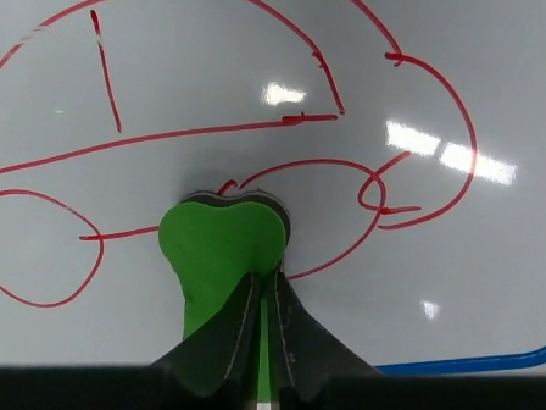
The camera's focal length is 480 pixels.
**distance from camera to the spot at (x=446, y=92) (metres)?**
0.147 m

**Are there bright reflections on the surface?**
Yes, several bright reflections show on the surface.

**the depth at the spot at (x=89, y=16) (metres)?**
0.154 m

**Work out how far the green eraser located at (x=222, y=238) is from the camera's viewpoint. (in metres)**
0.153 m

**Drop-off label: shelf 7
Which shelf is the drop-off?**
The drop-off is shelf 7.

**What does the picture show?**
A dark gripper is at a green, bone-shaped object on a glossy white surface with red lines drawn on it and a blue strip at the lower right.

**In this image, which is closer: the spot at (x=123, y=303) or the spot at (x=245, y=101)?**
the spot at (x=245, y=101)

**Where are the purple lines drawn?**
The lines drawn on the white surface are red, not purple.

